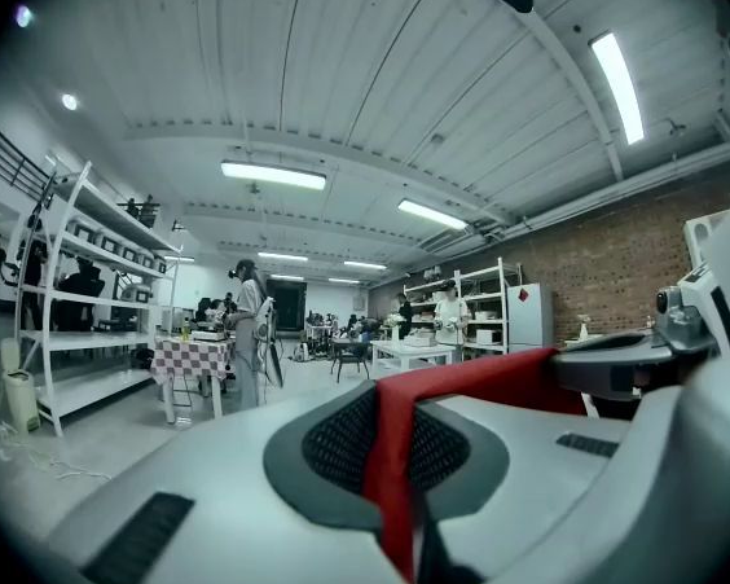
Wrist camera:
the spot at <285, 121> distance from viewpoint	153 centimeters
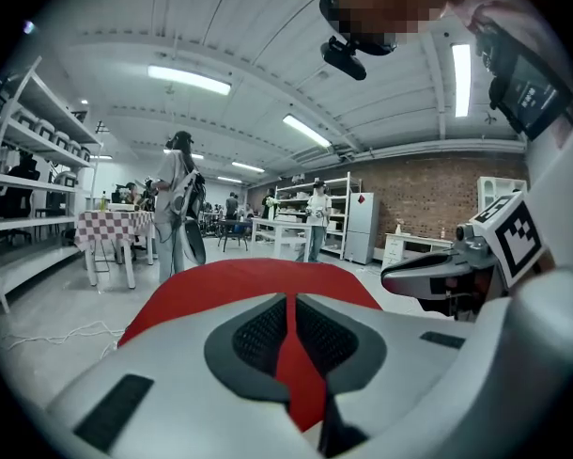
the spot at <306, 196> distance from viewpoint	420 centimeters
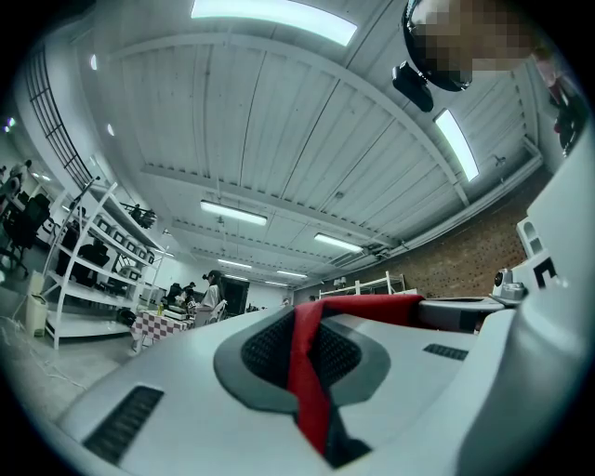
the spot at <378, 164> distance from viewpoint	167 centimeters
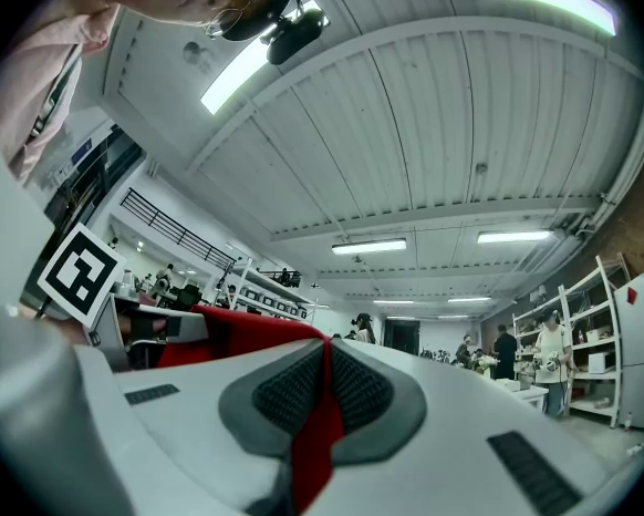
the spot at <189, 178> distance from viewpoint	227 centimeters
